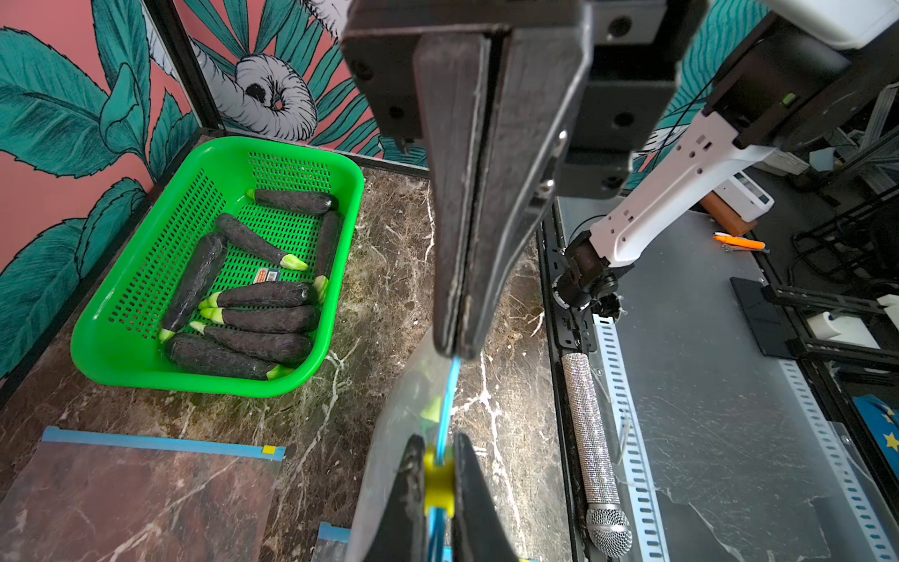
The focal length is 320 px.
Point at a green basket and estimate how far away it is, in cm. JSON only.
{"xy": [117, 350], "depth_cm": 37.0}
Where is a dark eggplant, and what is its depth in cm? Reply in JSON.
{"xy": [210, 252], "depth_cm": 47.9}
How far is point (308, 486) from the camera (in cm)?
38.6
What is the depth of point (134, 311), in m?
0.399
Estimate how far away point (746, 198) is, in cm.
73.3
